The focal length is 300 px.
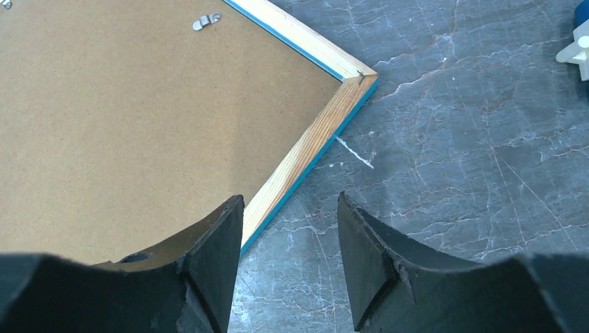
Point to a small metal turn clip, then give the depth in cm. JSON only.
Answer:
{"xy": [206, 21], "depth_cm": 23.2}

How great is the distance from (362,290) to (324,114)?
0.439 ft

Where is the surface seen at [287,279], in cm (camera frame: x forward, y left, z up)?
(20.4, 0.4, -7.6)

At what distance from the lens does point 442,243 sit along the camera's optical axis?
18.8 centimetres

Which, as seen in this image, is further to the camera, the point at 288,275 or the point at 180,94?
the point at 180,94

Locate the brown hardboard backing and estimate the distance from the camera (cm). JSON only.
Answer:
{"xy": [126, 118], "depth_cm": 24.0}

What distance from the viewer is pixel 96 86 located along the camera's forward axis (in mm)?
249

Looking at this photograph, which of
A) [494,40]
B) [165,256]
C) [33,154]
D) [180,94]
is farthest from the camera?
[33,154]

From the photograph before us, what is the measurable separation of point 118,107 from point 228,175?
11.3 centimetres

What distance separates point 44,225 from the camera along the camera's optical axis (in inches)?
9.61

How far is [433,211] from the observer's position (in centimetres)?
19.1

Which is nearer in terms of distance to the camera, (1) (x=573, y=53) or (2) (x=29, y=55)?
(1) (x=573, y=53)

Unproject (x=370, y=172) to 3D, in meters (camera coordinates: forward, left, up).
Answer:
(0.201, -0.052, -0.003)

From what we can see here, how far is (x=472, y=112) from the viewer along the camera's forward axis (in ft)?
0.633

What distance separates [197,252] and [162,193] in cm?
16.4

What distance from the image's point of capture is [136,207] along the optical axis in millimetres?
228

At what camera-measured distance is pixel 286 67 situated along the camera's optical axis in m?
0.217

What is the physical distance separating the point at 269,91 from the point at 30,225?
0.228m

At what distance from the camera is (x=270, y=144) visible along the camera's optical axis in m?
0.214
